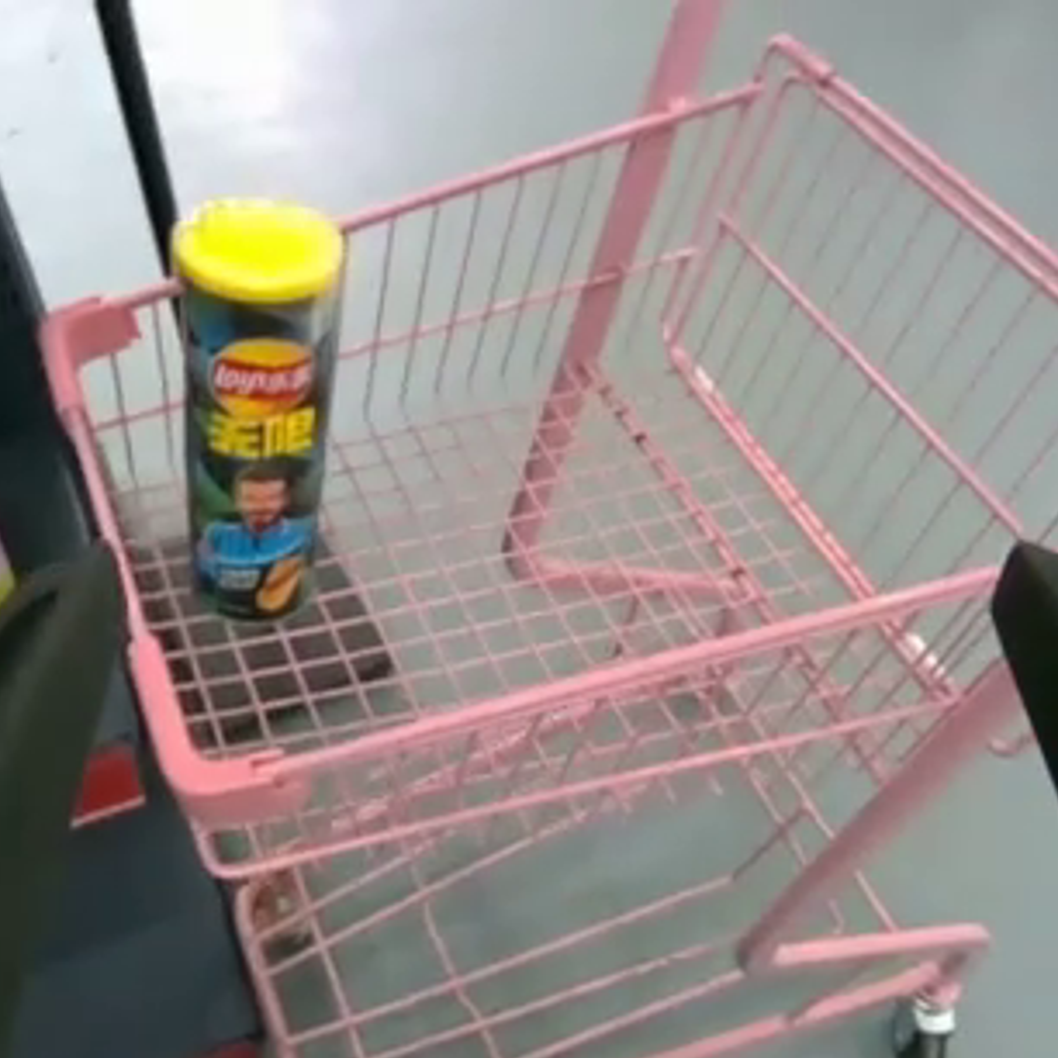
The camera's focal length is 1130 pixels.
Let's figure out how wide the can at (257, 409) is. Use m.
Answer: 0.058m
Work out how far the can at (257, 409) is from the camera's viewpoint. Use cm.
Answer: 49.0cm
